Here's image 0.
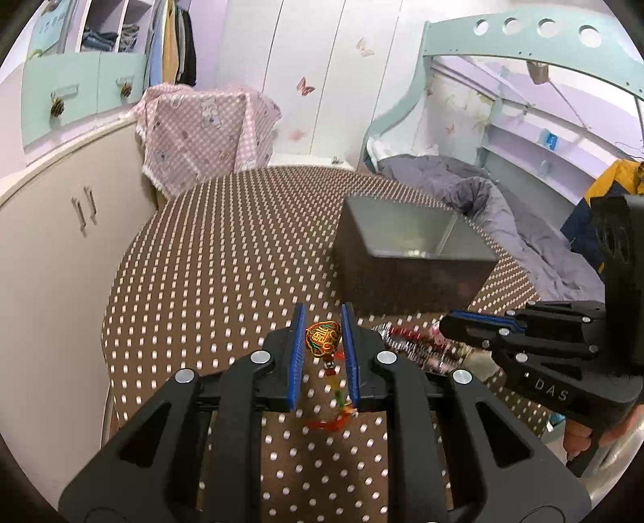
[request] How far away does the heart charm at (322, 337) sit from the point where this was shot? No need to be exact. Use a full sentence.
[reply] The heart charm at (322, 337) has a depth from the camera of 5 inches.
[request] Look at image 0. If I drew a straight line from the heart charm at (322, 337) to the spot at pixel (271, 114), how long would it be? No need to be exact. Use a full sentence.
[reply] In the real scene, the heart charm at (322, 337) and the spot at pixel (271, 114) are separated by 55 inches, point to point.
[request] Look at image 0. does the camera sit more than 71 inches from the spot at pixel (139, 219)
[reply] No
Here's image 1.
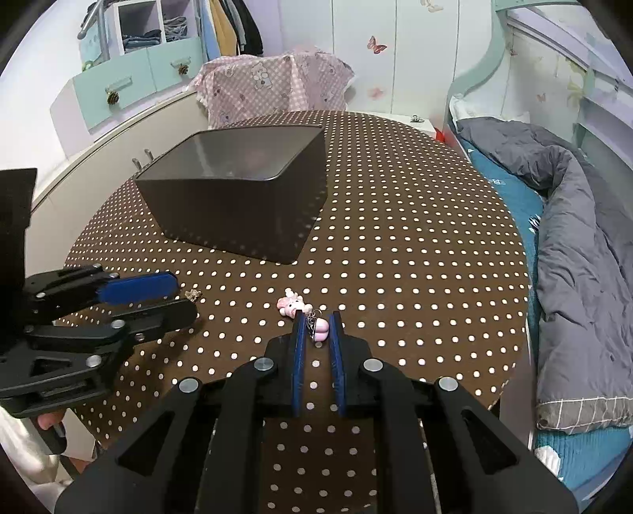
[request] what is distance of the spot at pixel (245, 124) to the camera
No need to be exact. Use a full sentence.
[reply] The spot at pixel (245, 124) has a depth from the camera of 16 inches.
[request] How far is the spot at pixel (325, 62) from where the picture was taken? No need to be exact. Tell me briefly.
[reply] The depth of the spot at pixel (325, 62) is 37 inches.
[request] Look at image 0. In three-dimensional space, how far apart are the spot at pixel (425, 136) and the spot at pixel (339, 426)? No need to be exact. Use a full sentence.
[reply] The real-world distance between the spot at pixel (425, 136) and the spot at pixel (339, 426) is approximately 79 inches.
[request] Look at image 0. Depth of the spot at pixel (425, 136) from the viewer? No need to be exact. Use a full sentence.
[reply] The spot at pixel (425, 136) lies at roughly 66 inches from the camera.
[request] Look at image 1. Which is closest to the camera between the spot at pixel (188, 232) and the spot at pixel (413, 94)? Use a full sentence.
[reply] For the spot at pixel (188, 232) versus the spot at pixel (413, 94), closer to the camera is the spot at pixel (188, 232).
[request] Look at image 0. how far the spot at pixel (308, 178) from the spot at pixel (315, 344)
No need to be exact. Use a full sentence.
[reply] The actual distance between the spot at pixel (308, 178) and the spot at pixel (315, 344) is close to 14 inches.
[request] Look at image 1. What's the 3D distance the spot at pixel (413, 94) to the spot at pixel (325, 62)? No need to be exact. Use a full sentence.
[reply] Measured in 3D, the distance from the spot at pixel (413, 94) to the spot at pixel (325, 62) is 25 inches.
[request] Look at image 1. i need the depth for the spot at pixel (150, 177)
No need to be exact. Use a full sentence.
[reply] The distance between the lens and the spot at pixel (150, 177) is 6 inches.
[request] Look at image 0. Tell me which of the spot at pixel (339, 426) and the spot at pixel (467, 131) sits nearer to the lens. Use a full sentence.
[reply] Looking at the spot at pixel (339, 426) and the spot at pixel (467, 131), the camera sits closer to the spot at pixel (339, 426).
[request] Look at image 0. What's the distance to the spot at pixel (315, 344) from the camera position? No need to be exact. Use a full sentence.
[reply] The distance between the lens and the spot at pixel (315, 344) is 5 inches.
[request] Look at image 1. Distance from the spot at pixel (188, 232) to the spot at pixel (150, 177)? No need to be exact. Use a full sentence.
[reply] Between the spot at pixel (150, 177) and the spot at pixel (188, 232), the distance is 2 inches.
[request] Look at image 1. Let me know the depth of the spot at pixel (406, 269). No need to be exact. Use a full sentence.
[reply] The spot at pixel (406, 269) is at a depth of 6 inches.
